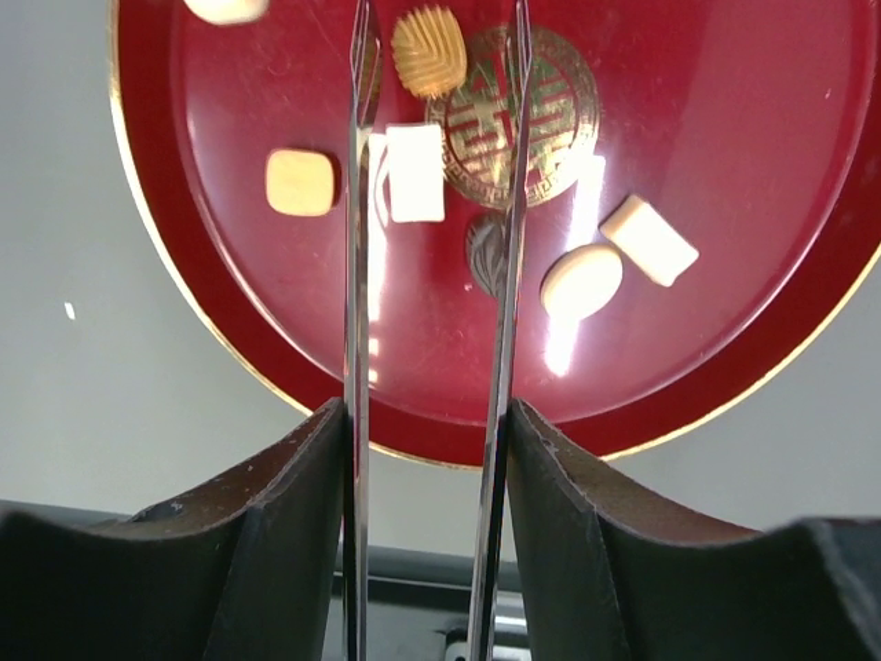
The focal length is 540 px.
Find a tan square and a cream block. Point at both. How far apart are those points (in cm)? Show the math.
Tan square: pixel (300, 183), depth ≈ 22.1 cm
Cream block: pixel (650, 241), depth ≈ 22.1 cm
Difference across the image ≈ 14.6 cm
Depth difference = 22.1 - 22.1 = 0.0 cm
Distance = sqrt(difference across the image^2 + depth difference^2) = sqrt(14.6^2 + 0.0^2) = 14.6 cm
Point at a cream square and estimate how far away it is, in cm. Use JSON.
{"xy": [415, 171], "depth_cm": 21.3}
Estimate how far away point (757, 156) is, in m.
0.221
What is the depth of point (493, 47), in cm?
21.1
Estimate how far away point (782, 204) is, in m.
0.226
